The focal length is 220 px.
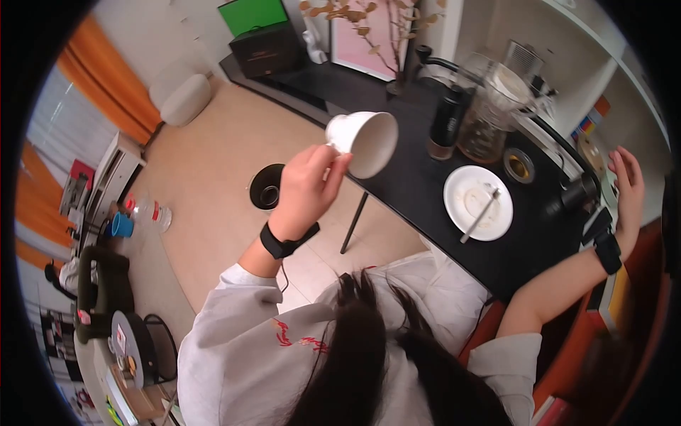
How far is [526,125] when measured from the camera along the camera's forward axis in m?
0.357

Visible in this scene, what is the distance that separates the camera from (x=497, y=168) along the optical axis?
361 mm

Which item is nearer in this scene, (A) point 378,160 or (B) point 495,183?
(A) point 378,160

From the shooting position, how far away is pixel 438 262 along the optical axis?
528 millimetres

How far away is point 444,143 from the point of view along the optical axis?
358 mm

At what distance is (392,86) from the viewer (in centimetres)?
79.9

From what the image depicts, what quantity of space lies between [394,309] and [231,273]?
0.319 m

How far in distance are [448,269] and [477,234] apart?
0.139 metres

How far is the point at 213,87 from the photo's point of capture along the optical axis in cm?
191.1

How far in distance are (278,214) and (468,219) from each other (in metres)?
0.314

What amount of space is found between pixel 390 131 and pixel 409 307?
13.61 inches

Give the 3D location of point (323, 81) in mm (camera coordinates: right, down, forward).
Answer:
(-146, -824, 1067)

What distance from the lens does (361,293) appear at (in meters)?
0.450

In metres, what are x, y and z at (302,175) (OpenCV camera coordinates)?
(-0.052, -0.055, 0.241)

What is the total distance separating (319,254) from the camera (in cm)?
113.9

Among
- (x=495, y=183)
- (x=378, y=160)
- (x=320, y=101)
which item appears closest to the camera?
(x=378, y=160)

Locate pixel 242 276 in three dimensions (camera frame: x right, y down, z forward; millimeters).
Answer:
(-162, 80, 298)

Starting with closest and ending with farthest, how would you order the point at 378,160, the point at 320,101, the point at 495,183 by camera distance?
1. the point at 378,160
2. the point at 495,183
3. the point at 320,101

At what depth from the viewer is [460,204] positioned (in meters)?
0.359

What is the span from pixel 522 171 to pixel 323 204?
1.400ft

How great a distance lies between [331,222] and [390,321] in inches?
34.03
